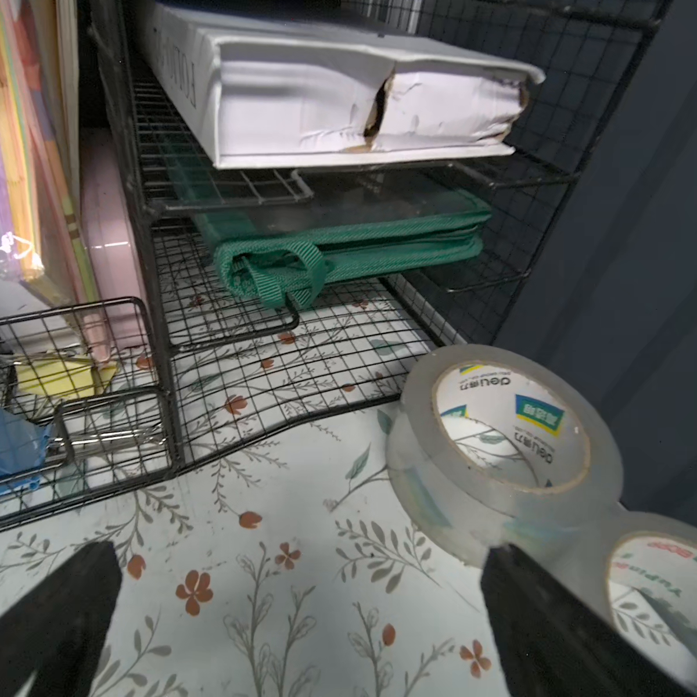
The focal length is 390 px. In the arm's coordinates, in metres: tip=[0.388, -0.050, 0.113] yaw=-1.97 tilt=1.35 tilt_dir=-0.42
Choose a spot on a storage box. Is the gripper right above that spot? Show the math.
Storage box: pixel (285, 93)
Where the gripper would land: (285, 682)
Error right in the picture ≈ -0.016 m
Error up in the picture ≈ 0.139 m
Picture right, in the arm's axes = (cos(yaw), sin(yaw)) = (cos(-1.97), sin(-1.97)) = (-0.389, -0.921)
Picture up, in the arm's axes = (-sin(yaw), cos(yaw)) = (0.921, -0.389)
Move = error right × picture right + error up × picture up = -0.016 × (-0.389, -0.921) + 0.139 × (0.921, -0.389) = (0.134, -0.039) m
New position = tip + move = (0.388, -0.050) + (0.134, -0.039) = (0.522, -0.089) m
Distance to move = √(0.134² + (-0.039)²) = 0.140 m
Lined up (within 0.02 m)? 0.140 ≥ 0.02, so no
